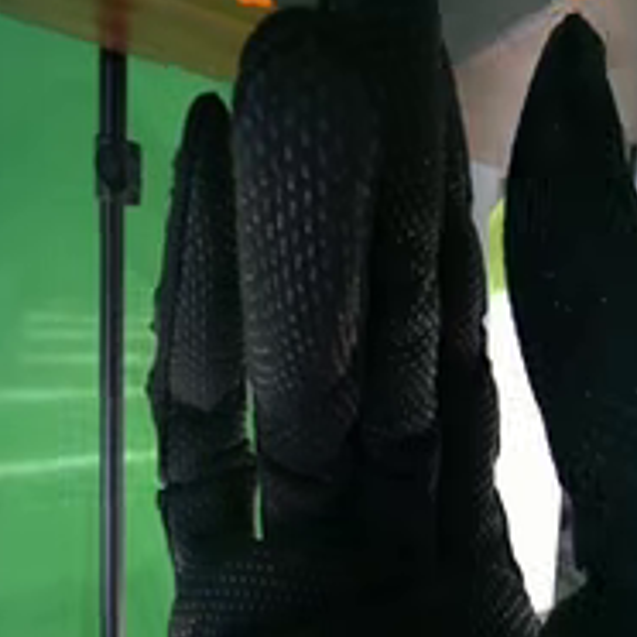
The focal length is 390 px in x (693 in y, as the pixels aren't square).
> What is the distance between the camera and the spot at (159, 25), in centimetres?
29.6
> Check whether the distance from the camera to the spot at (114, 518) is below 20 cm. Return a boolean.
false
> Camera-to-spot at (114, 539) range, in centimetres?
35.2
> What is the distance between the camera and the spot at (104, 142), in centimetres?
33.8
> How far into the scene is the spot at (522, 42), counting from the camera, in centimetres?
26.4
> What's the straight distance from the spot at (522, 42) over to the spot at (114, 518), in centimetres?
39.6
